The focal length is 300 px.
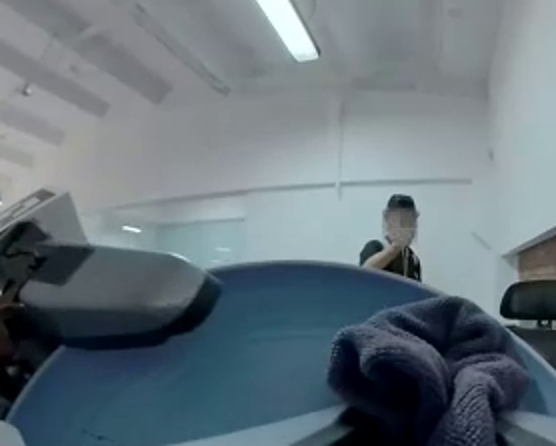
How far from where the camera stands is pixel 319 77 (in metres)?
3.474

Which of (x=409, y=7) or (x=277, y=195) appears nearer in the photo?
(x=409, y=7)

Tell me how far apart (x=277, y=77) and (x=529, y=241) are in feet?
11.003

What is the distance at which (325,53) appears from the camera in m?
3.050

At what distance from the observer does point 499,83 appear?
2006 mm

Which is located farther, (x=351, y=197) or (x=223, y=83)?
(x=223, y=83)

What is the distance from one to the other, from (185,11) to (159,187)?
2.255m

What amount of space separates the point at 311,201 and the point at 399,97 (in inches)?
59.54

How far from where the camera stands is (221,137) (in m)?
4.065

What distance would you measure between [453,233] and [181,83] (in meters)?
3.963

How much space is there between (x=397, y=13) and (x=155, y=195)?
366.1cm

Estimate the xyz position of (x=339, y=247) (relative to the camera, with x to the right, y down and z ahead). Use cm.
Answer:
(61.0, 24.5, 311.4)

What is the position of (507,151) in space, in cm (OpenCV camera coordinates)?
(167.2, -61.7, 182.3)

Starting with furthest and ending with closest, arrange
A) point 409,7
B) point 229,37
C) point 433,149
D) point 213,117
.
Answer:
point 213,117 → point 229,37 → point 433,149 → point 409,7

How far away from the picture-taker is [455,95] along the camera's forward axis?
2761 mm

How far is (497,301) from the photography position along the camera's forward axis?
7.073ft

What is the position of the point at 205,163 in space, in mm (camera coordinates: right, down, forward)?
(-940, -750, 4116)

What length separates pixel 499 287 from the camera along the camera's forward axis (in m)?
2.188

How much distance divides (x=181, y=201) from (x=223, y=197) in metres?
0.676

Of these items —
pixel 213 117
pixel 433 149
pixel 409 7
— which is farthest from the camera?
pixel 213 117

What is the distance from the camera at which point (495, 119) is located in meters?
2.252

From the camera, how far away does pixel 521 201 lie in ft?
4.775
